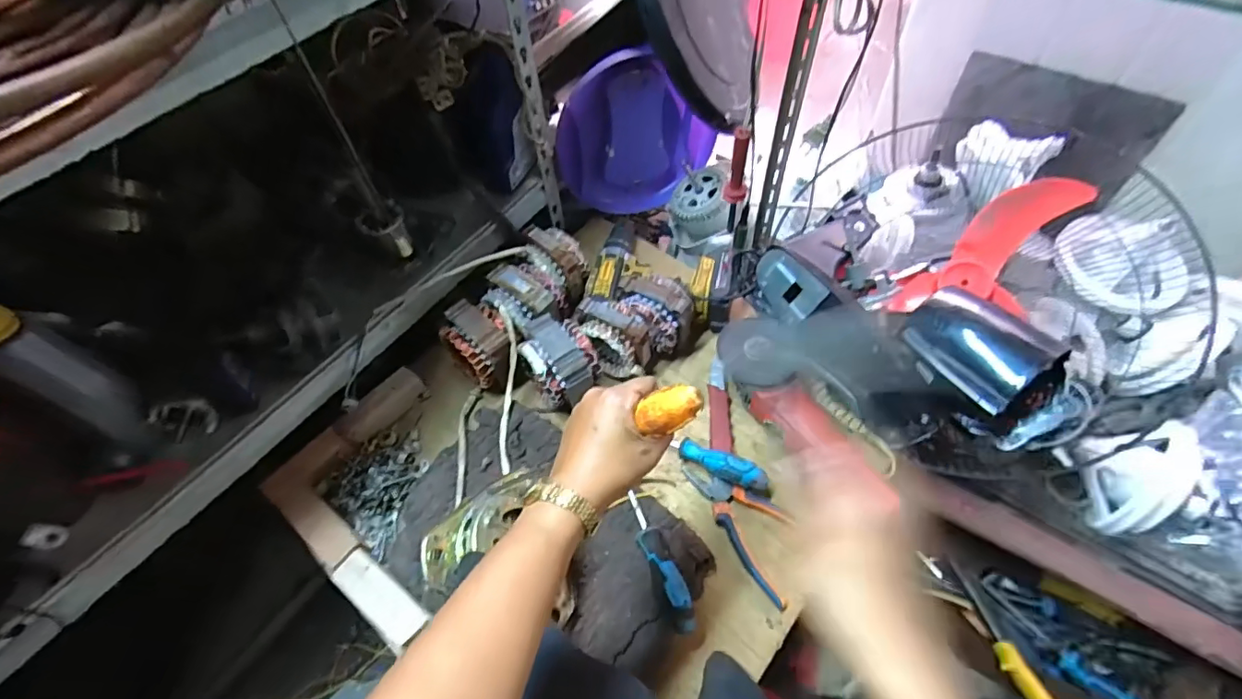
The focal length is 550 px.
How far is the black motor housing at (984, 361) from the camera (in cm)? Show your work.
Opposite edges: (908, 313), (1048, 403)
Physical size: about 19.4 cm
Size in the image = sqrt((1048 - 908)^2 + (403 - 313)^2) = 166 px
Distance from the camera = focal length * physical size / size in the image = 550 * 19.4 / 166 = 64.3 cm
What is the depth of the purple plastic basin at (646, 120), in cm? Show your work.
Opposite edges: (575, 85), (668, 202)
Physical size: about 24.8 cm
Size in the image = sqrt((668 - 575)^2 + (202 - 85)^2) = 149 px
Distance from the camera = focal length * physical size / size in the image = 550 * 24.8 / 149 = 91.5 cm
